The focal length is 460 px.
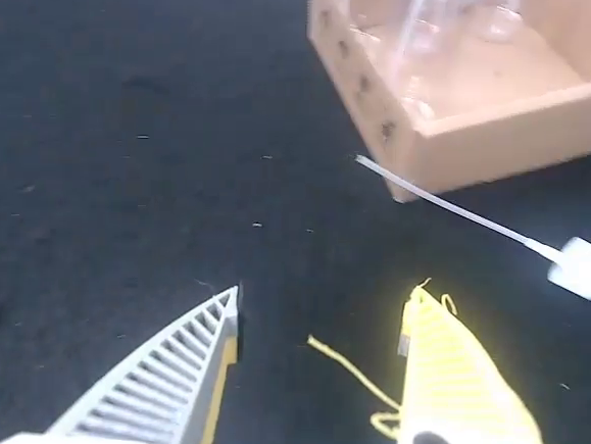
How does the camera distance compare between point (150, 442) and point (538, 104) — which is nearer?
point (150, 442)

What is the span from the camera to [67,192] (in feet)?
0.848

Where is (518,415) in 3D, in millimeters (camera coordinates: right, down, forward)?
(39, 34, 82)

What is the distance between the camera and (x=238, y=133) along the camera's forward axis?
0.282 m

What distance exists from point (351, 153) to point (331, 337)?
112mm

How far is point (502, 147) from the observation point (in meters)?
0.240

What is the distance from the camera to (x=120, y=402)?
3.35 inches

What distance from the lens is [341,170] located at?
0.265 m

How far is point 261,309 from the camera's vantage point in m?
0.220

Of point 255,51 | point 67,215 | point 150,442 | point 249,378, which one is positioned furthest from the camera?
point 255,51

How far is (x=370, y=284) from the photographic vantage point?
8.89 inches

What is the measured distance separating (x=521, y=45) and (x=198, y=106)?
219 millimetres

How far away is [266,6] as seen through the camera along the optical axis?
0.354 metres

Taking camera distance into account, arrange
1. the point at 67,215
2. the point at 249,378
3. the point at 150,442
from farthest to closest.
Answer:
the point at 67,215 → the point at 249,378 → the point at 150,442

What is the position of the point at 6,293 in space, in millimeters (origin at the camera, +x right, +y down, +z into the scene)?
(-141, 35, 225)

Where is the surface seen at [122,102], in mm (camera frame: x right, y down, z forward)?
(-111, -77, 298)

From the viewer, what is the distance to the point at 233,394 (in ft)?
0.651

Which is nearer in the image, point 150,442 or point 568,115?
point 150,442

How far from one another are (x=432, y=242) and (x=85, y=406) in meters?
0.190

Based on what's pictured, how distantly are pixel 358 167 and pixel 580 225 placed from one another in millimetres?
117

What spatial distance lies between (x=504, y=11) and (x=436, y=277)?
0.214 m

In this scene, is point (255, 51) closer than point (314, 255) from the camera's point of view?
No
